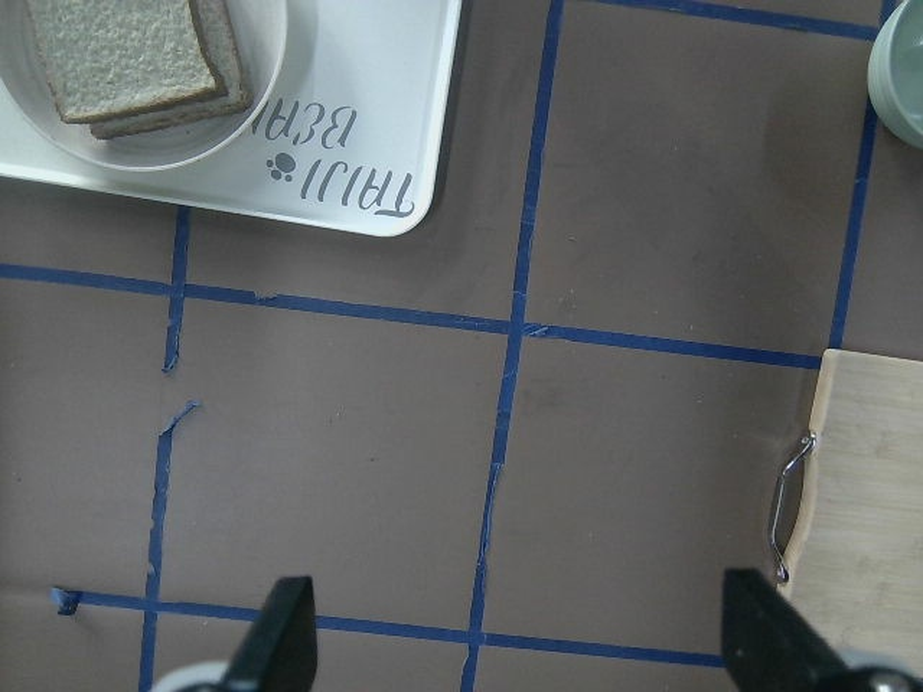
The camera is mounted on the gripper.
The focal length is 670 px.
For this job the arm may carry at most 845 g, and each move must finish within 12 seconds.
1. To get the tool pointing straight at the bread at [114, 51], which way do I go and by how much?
Move the gripper 23.2 cm to the left and 21.3 cm up.
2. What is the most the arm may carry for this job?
845 g
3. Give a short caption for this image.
Bread on a tray beside a taped grid
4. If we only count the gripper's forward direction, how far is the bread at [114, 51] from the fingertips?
Roughly 28.4 cm.
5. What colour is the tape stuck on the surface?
Blue
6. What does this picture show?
A robot gripper's view of a brown surface marked with a blue tape grid, with slices of bread in a white bowl on a white tray, a pale green bowl at the top right and a light wooden board with a metal handle at the right.
